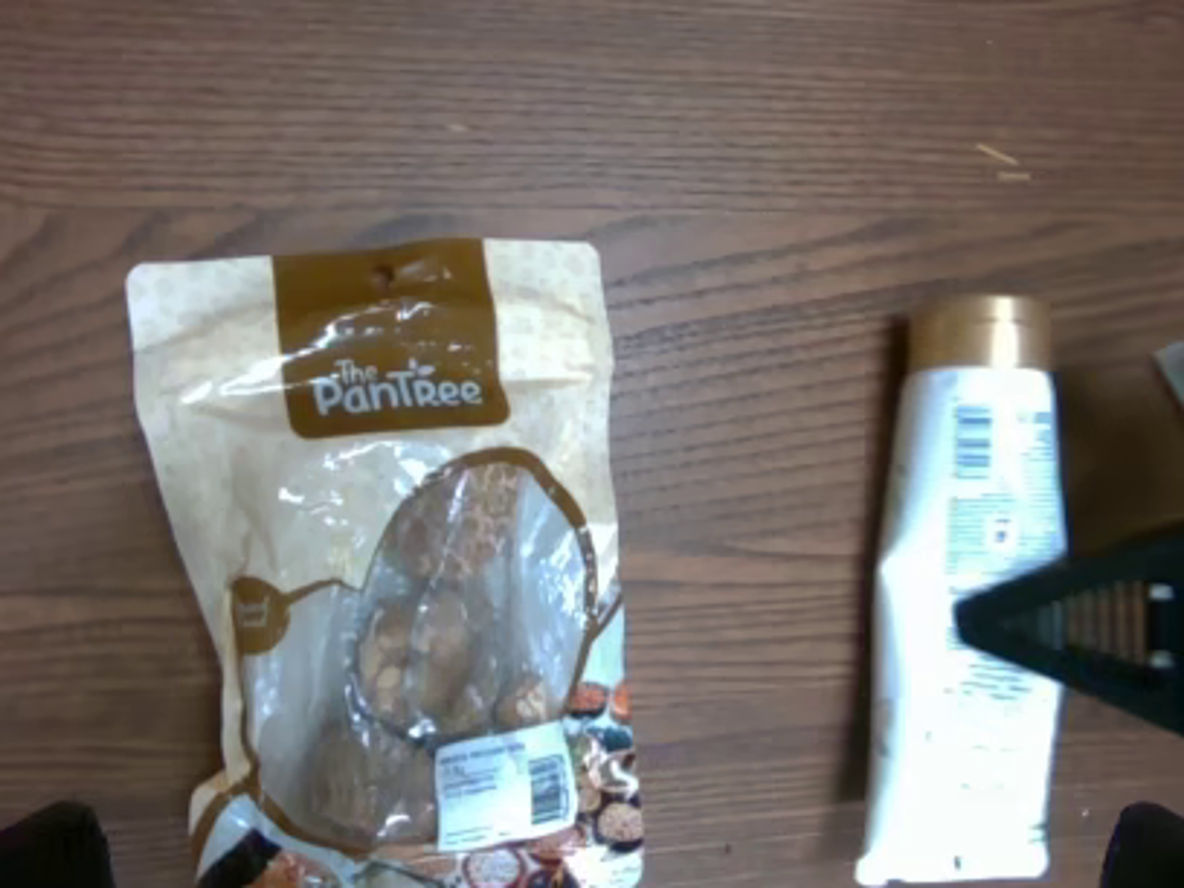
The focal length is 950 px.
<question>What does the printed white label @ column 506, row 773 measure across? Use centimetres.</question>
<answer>4.5 cm</answer>
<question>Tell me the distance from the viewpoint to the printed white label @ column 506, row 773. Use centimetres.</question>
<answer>31.5 cm</answer>
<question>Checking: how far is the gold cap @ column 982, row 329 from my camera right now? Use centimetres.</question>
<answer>33.3 cm</answer>
